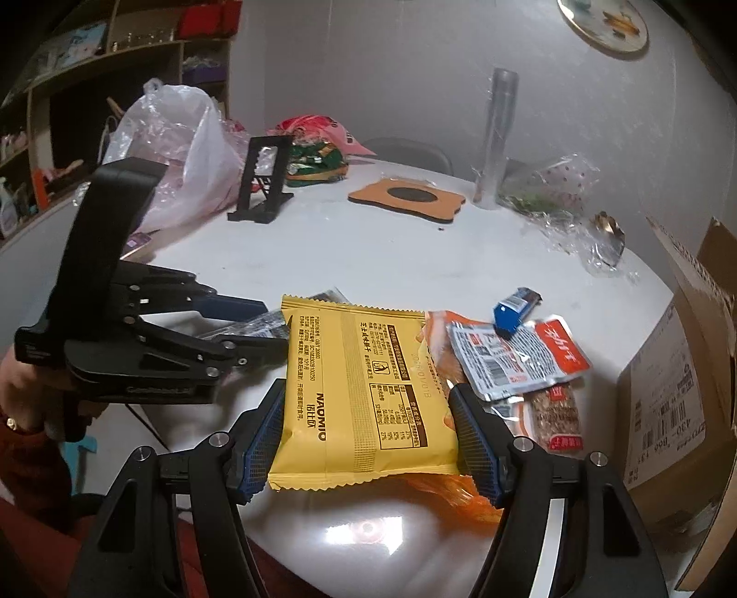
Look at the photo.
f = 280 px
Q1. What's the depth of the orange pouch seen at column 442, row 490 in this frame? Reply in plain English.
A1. 11.9 centimetres from the camera.

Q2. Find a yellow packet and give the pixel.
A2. column 364, row 391

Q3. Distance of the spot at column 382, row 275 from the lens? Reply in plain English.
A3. The depth is 29.2 centimetres.

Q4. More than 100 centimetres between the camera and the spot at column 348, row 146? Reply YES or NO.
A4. NO

